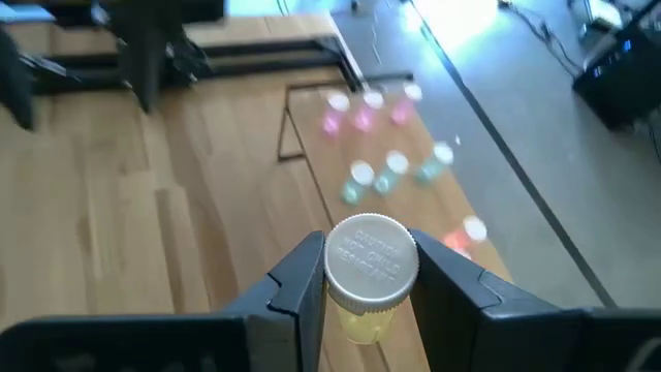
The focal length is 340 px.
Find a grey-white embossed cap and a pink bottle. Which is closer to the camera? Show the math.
Grey-white embossed cap: pixel (370, 252), depth ≈ 9.0 cm
Pink bottle: pixel (405, 107), depth ≈ 47.0 cm
Comparison: 9.0 < 47.0
Answer: grey-white embossed cap
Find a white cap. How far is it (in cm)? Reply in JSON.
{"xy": [362, 169], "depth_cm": 37.3}
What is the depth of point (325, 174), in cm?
43.2
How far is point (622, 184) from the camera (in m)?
2.07
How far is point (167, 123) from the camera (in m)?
0.58
